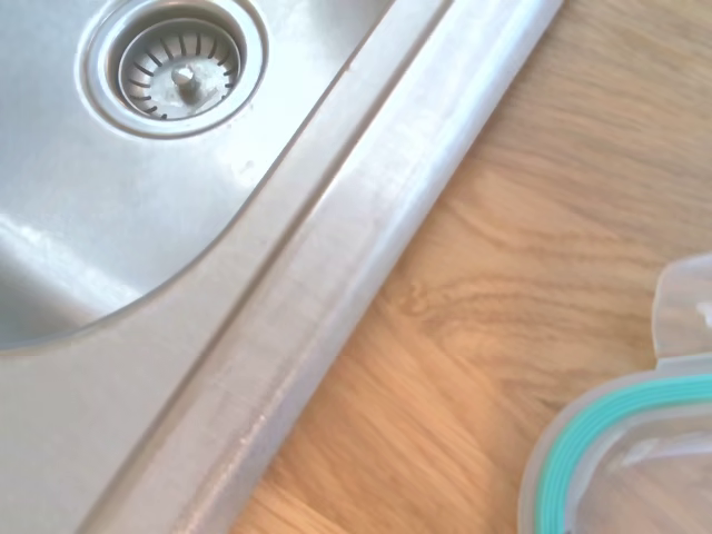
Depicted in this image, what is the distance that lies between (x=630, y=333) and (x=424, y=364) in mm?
58

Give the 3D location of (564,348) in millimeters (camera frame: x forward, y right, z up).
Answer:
(188, 56, -22)

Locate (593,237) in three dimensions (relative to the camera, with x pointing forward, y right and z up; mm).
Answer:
(197, 67, 10)

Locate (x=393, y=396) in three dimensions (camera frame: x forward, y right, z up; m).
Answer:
(0.187, 0.008, -0.035)

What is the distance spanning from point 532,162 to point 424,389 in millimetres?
77

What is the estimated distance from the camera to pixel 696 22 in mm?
212

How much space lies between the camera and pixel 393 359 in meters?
0.190

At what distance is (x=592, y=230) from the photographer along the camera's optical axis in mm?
198

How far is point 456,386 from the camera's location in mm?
187

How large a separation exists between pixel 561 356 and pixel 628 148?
0.224ft

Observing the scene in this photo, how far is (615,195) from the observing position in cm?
20.0

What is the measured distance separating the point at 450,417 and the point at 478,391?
11 millimetres

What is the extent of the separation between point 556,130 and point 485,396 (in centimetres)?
8.5

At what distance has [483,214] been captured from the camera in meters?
0.201

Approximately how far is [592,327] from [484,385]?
35mm

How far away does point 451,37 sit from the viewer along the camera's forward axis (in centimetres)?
20.0

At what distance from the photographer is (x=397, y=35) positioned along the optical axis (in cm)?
20.4

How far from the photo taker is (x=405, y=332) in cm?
19.2
